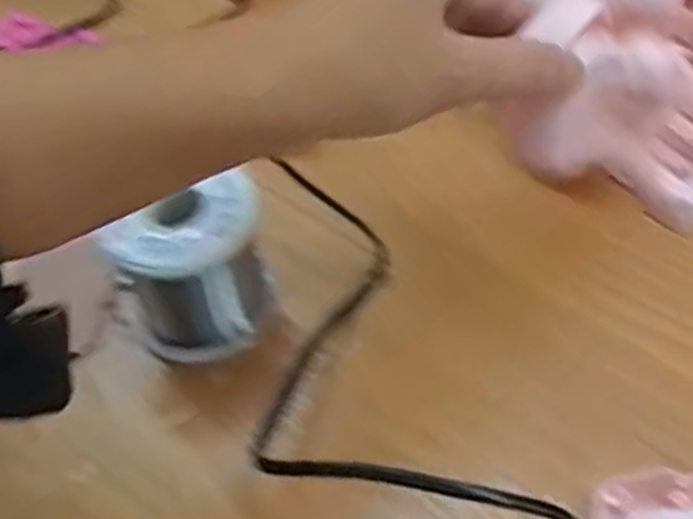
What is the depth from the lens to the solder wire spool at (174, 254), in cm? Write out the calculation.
Edge pixels: (167, 197), (240, 352)
Actual size across the view ≈ 7.0 cm
Apparent size = √((240 - 167)² + (352 - 197)²) = 171 px
Focal length ≈ 890 px
Distance from the camera = focal length × actual size / apparent size = 890 × 7.0 / 171 = 36.4 cm
